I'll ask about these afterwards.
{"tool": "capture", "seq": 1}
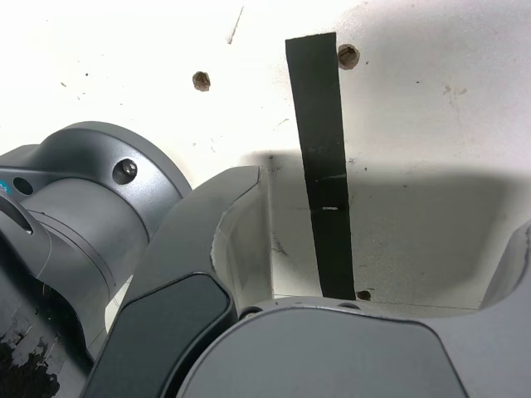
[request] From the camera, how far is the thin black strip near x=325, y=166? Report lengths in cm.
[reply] 15.4 cm
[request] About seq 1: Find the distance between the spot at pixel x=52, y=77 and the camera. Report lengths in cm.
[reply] 16.5 cm
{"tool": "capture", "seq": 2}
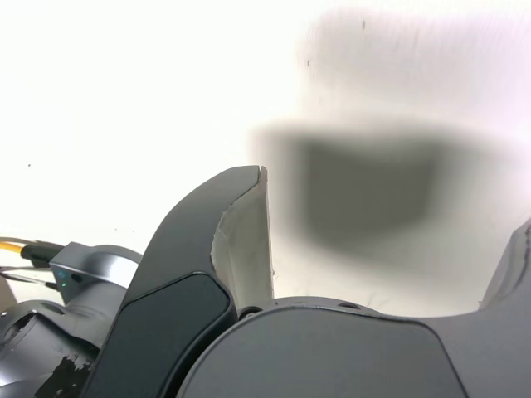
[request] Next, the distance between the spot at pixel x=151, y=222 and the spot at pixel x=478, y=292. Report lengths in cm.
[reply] 26.6 cm
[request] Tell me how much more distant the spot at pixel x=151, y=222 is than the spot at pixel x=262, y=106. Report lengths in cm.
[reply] 7.5 cm
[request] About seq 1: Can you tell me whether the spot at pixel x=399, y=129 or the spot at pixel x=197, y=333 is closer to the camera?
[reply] the spot at pixel x=197, y=333
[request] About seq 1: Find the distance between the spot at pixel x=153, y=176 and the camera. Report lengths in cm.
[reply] 16.7 cm
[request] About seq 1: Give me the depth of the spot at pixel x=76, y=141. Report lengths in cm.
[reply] 16.5 cm
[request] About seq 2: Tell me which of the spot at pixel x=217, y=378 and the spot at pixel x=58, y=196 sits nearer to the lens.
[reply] the spot at pixel x=217, y=378
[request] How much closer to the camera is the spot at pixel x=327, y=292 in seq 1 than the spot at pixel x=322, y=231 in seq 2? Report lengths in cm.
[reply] 4.2 cm
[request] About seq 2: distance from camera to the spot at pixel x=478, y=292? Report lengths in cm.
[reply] 24.4 cm
